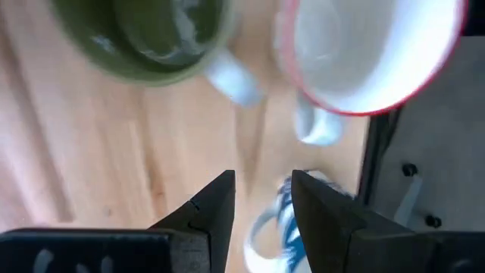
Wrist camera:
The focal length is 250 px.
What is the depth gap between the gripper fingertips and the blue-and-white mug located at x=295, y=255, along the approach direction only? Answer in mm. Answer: 35 millimetres
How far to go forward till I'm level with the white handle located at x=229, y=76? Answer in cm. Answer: 4.7 centimetres
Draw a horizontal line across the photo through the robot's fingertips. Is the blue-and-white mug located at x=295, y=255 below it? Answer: yes
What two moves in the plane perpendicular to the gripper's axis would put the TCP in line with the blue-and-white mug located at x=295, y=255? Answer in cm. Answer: 2.5 centimetres to the right; 7.8 centimetres down
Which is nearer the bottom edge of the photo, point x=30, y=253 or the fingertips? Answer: point x=30, y=253
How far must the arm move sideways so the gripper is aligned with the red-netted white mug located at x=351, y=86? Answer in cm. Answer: 4.8 centimetres to the right
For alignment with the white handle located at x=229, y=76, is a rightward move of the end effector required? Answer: no
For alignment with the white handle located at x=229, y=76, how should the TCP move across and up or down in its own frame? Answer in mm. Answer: 18 millimetres to the left; 41 millimetres up
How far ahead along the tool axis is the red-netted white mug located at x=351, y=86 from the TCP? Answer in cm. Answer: 4.0 centimetres
